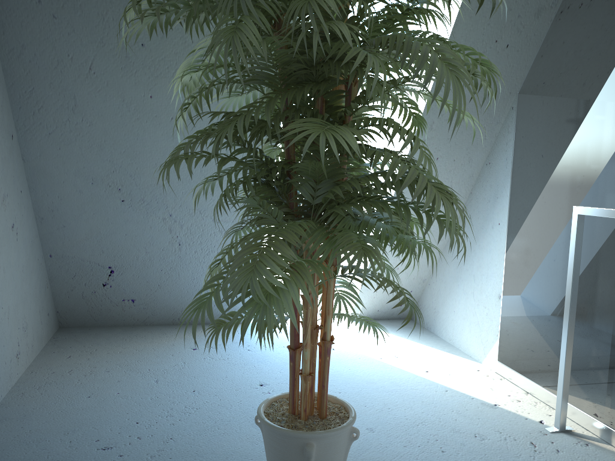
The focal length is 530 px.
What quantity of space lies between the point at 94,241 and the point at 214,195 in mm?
668

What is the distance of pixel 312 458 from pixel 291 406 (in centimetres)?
16

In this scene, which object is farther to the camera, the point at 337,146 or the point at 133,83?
the point at 133,83

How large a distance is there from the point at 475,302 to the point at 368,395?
90 cm

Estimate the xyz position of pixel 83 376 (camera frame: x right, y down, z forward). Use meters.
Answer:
(-1.01, 0.66, 2.40)

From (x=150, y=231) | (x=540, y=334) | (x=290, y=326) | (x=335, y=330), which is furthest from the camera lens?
(x=335, y=330)

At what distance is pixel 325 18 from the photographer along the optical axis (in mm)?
1275

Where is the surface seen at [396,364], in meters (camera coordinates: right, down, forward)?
(0.45, 0.68, 2.72)

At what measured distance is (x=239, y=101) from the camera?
5.65 feet

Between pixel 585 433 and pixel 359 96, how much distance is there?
1602 mm

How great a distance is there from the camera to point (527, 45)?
2.36m

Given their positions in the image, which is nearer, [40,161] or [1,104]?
[1,104]

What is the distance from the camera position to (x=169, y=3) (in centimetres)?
125

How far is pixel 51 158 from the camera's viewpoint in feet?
7.73

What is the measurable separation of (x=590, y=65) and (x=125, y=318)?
106 inches

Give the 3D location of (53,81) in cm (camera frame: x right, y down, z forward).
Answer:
(-101, -59, 212)

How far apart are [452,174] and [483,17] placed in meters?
0.83

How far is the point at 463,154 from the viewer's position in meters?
2.73

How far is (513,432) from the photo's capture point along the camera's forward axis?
201cm

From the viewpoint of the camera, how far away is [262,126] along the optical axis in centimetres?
134

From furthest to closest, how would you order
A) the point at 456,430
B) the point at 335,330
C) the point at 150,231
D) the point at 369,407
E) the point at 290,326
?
the point at 335,330, the point at 150,231, the point at 369,407, the point at 456,430, the point at 290,326

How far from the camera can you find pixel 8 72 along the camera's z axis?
6.80 feet

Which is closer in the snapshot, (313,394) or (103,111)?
(313,394)
